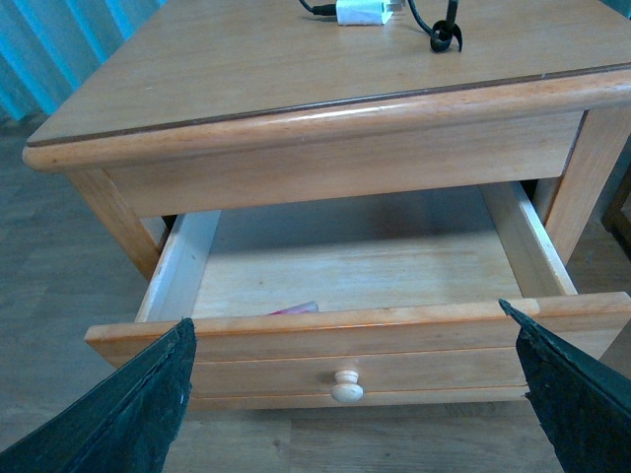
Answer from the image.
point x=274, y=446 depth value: 59.4 centimeters
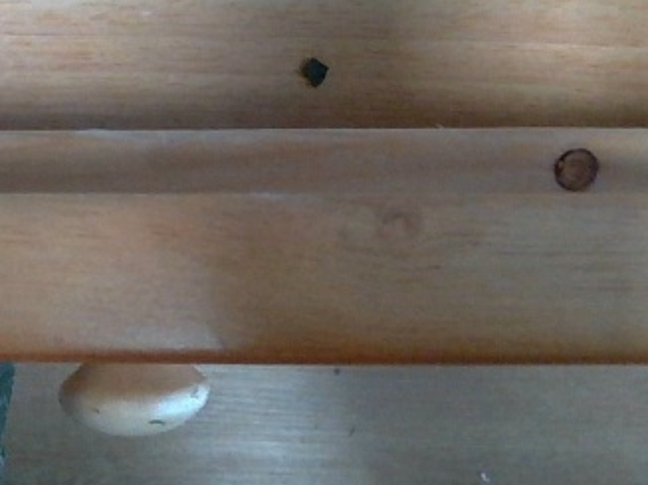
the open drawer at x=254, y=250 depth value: 6.7 centimeters
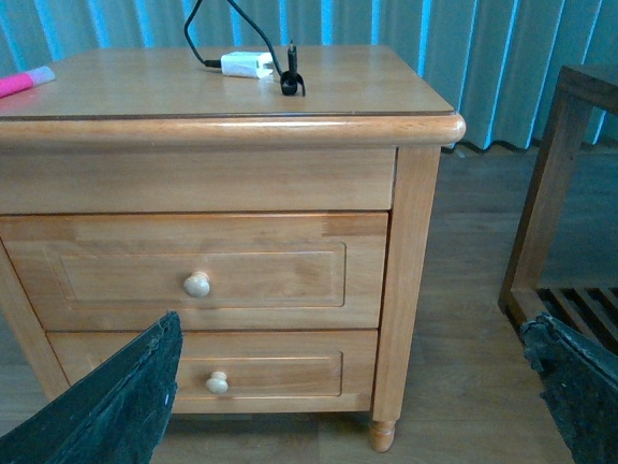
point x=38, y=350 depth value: 49.3 centimeters
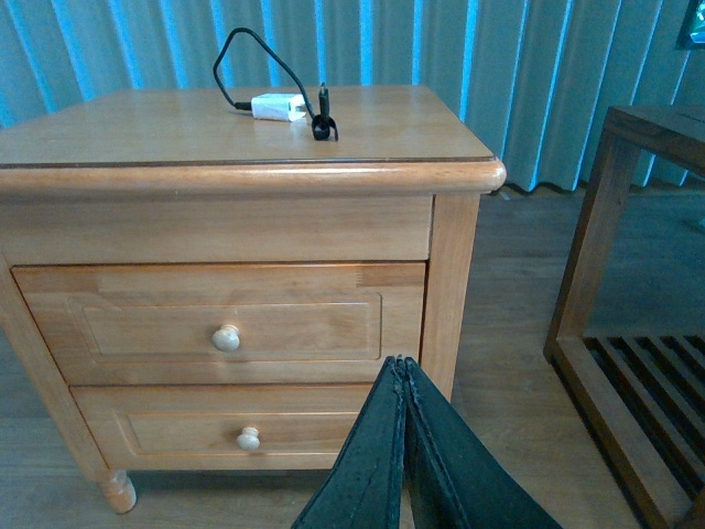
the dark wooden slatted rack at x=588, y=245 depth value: 70.6 centimeters
